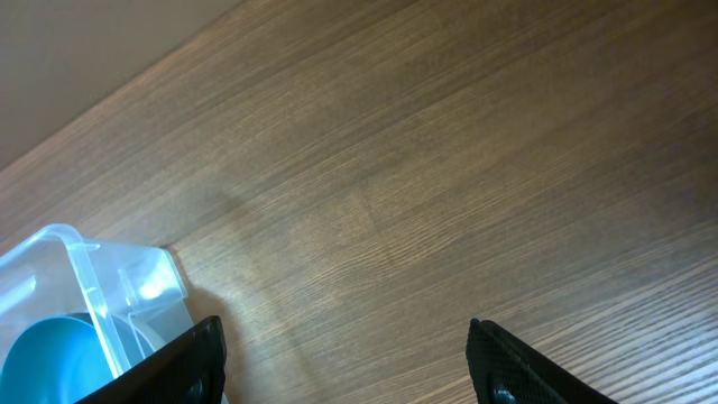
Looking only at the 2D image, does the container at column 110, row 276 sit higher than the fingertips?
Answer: Yes.
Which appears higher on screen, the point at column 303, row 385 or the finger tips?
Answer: The finger tips.
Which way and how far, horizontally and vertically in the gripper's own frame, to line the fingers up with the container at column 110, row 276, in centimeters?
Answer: Left 22.8 cm and down 13.1 cm.
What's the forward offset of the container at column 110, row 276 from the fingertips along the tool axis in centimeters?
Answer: 20.1 cm.
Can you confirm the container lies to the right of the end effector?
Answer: No.
